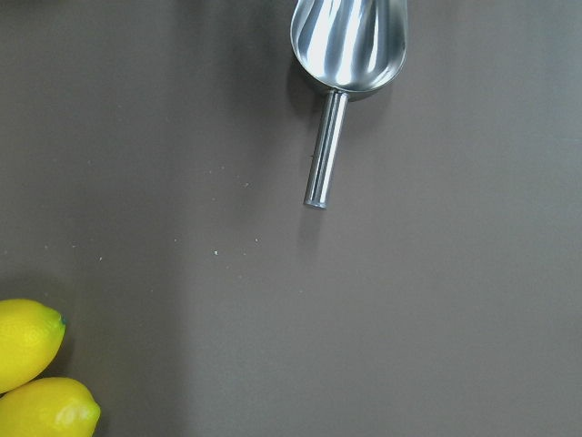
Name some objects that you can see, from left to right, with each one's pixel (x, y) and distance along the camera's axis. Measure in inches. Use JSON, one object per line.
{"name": "yellow lemon", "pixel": [32, 333], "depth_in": 12.1}
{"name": "yellow lemon", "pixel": [44, 407], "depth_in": 11.9}
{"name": "metal scoop", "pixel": [351, 49], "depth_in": 14.0}

